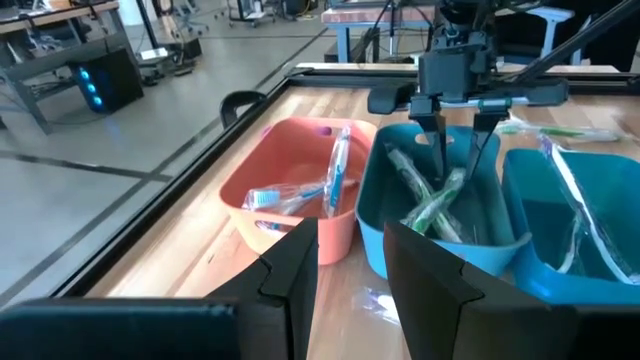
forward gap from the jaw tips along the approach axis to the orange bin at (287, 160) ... 36.3 centimeters
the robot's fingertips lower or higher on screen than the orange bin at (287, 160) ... lower
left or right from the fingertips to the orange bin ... left
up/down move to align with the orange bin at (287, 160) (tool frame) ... down by 7.7 centimeters
